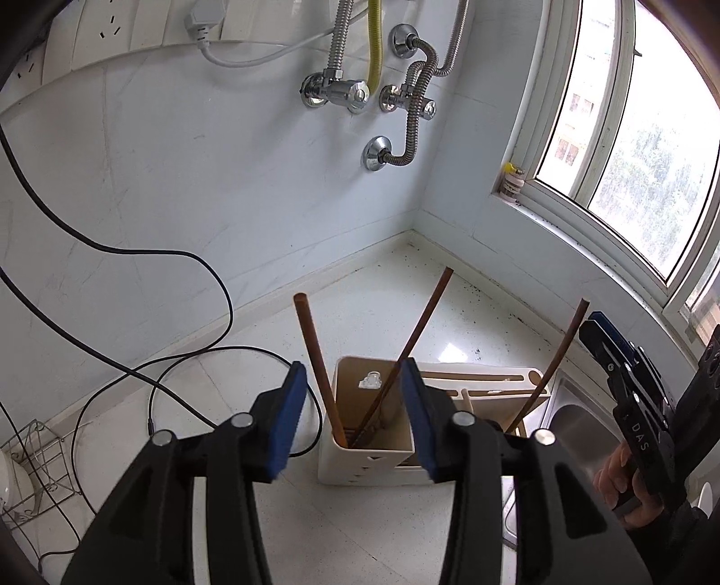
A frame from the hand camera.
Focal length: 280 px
(1) Is pixel (x=281, y=191) more remote from the camera than pixel (x=172, y=128)? (yes/no)
Solution: yes
(2) Pixel (x=394, y=311) — depth? Roughly is fine.
Solution: 0.51 meters
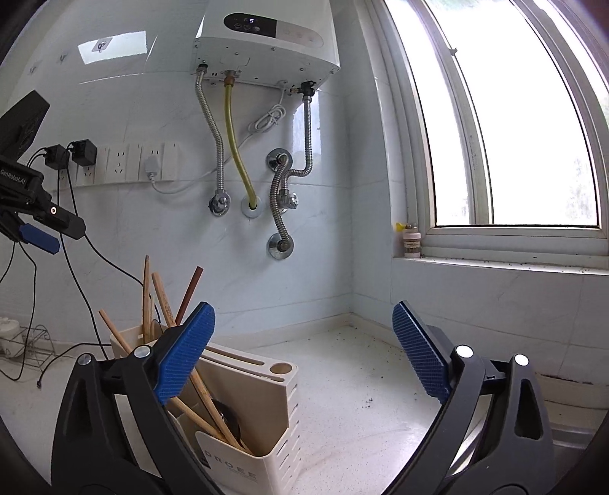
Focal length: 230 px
(3) Is pixel (x=212, y=409) more remote from the camera than pixel (x=251, y=318)? (yes/no)
Solution: no
(4) Pixel (x=465, y=315) — depth? Roughly is fine.
Solution: 0.35 meters
